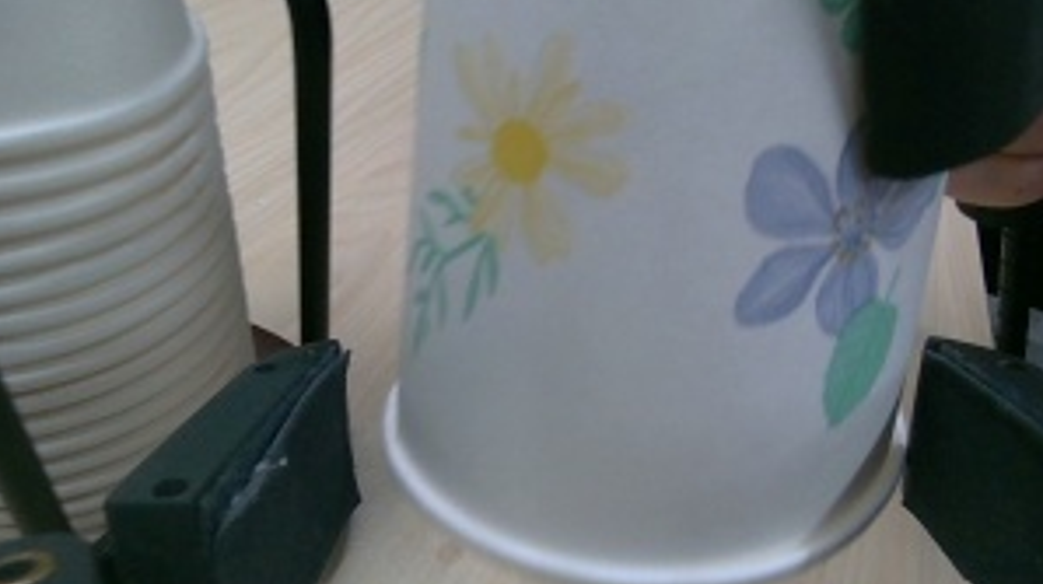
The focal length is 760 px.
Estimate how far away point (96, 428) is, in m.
0.126
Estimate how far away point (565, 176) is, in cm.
6.9
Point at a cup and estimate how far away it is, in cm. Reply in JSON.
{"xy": [666, 260], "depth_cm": 6.9}
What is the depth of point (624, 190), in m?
0.067
